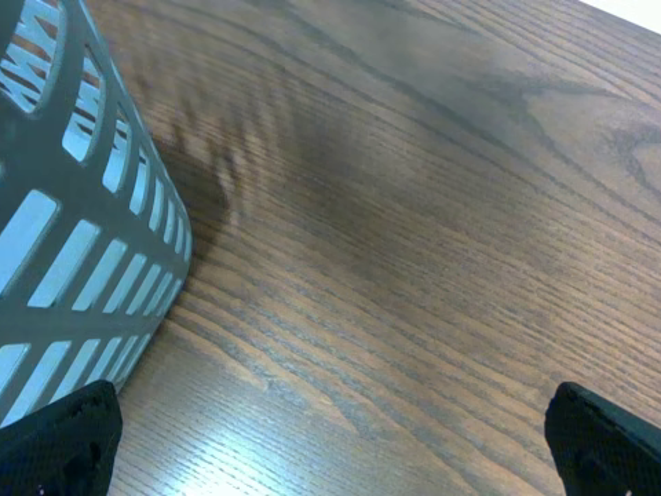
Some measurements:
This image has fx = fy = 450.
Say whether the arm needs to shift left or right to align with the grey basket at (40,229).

left

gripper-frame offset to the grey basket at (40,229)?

left by 6.4 cm, up by 3.3 cm, forward by 1.9 cm

